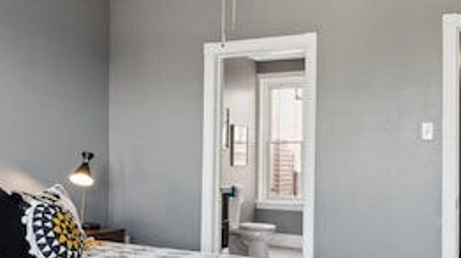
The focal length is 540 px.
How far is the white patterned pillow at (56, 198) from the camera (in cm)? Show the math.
Edge pixels: (17, 191), (80, 218)
True size ≈ 42.4 cm
Apparent size = √((80 - 17)² + (218 - 191)²) = 69 px
Distance = focal length · true size / apparent size = 540 · 42.4 / 69 = 331.8 cm
